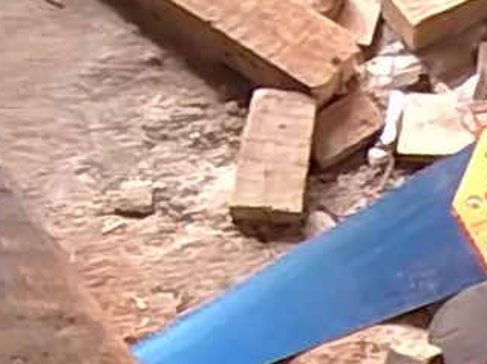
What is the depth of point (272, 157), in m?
0.662
